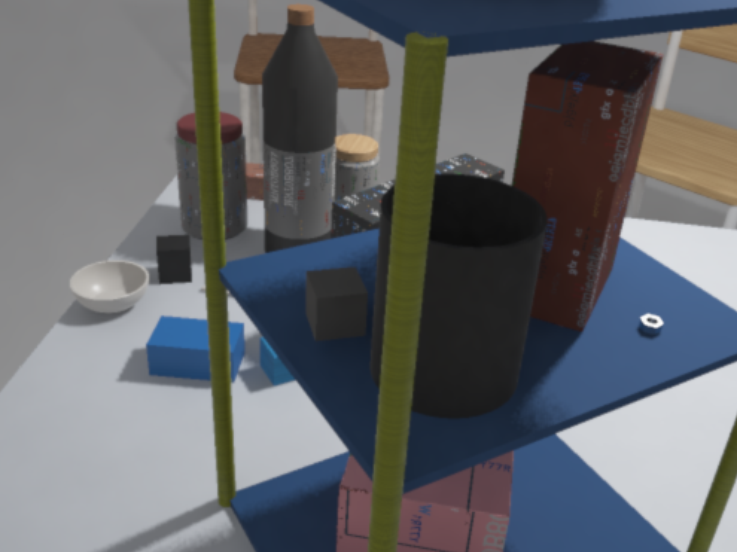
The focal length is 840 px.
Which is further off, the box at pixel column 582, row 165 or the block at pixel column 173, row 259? Comparing the block at pixel column 173, row 259 and the box at pixel column 582, row 165, the more distant object is the block.
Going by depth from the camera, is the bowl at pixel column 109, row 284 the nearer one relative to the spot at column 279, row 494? nope
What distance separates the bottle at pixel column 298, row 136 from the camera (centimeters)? The distance between the lens and the bottle at pixel column 298, row 136 is 97.6 cm.
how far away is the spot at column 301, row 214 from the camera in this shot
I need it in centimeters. The camera sees the spot at column 301, row 214 at a depth of 103.0 cm.
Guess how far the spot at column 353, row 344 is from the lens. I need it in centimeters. From the lens, the spot at column 353, row 344 is about 53.1 cm away.
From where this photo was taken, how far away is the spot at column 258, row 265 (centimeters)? The depth at the spot at column 258, row 265 is 60.7 cm.
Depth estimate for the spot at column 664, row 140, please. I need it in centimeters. Relative to the camera, the spot at column 664, row 140 sits at a depth of 210.3 cm.
